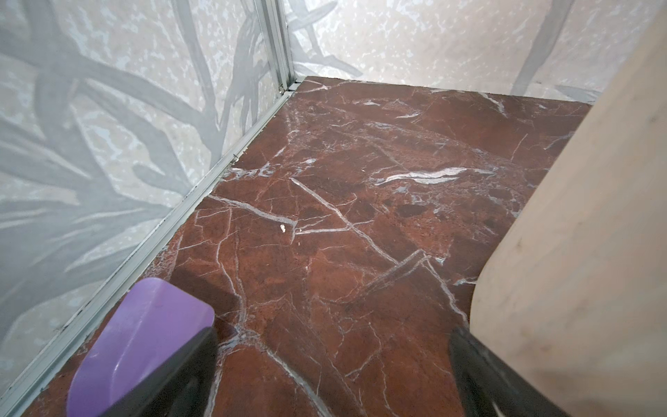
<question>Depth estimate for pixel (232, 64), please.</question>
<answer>34.9 cm</answer>
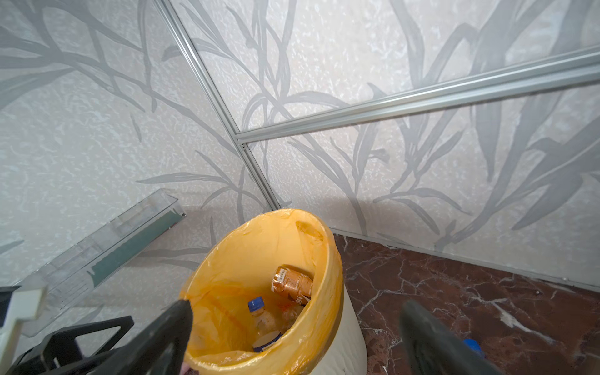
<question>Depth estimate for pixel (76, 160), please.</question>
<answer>51.2 cm</answer>
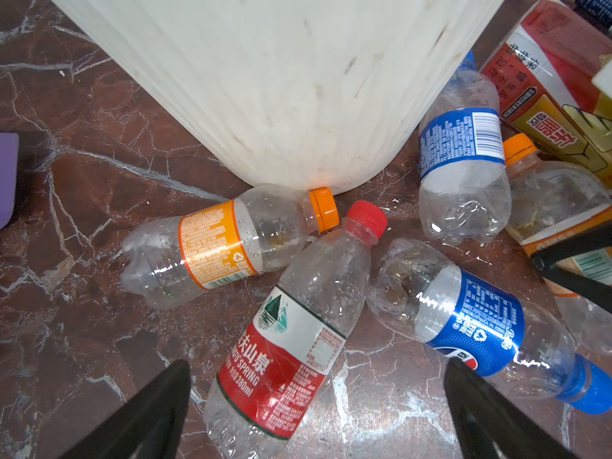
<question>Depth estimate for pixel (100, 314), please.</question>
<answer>23.5 cm</answer>
